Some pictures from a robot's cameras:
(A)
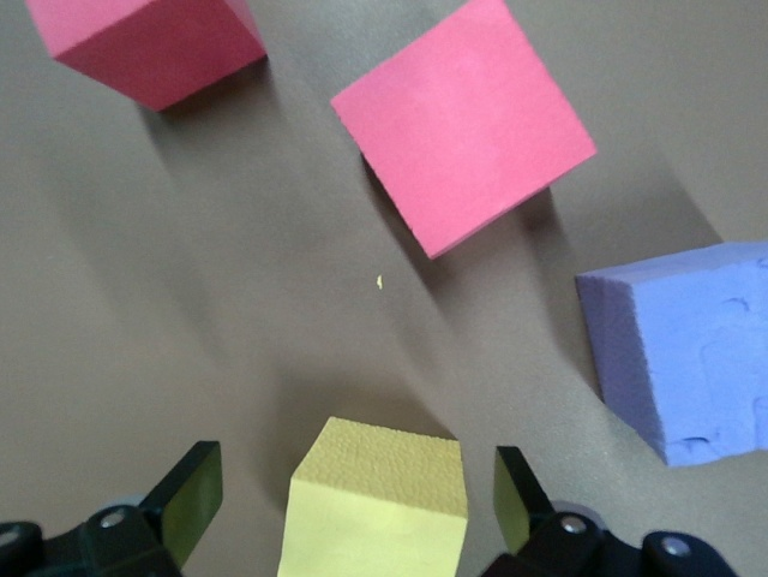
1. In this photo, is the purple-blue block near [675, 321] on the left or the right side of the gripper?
Right.
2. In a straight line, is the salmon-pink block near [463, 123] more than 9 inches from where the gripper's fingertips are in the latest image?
Nope.
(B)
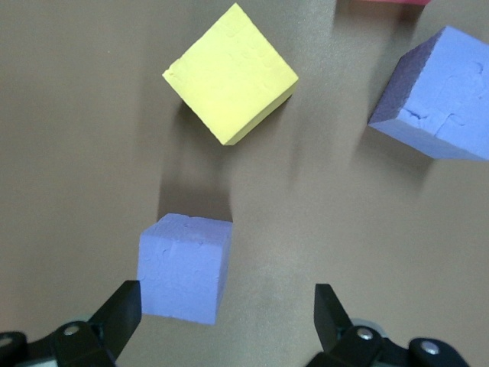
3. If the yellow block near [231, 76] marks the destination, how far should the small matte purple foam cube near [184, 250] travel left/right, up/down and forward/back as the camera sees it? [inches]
Right: 1 inch / up: 4 inches / back: 1 inch.
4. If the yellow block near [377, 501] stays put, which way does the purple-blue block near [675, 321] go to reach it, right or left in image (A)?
Left.
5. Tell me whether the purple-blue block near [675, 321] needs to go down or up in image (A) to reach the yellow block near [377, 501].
Down.
